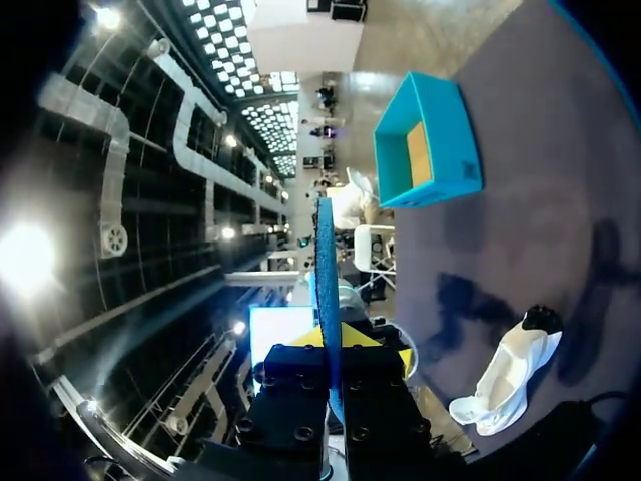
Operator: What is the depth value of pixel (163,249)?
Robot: 421.8 centimetres
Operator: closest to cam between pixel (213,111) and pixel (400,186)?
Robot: Pixel (400,186)
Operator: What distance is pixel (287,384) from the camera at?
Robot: 7.2 centimetres
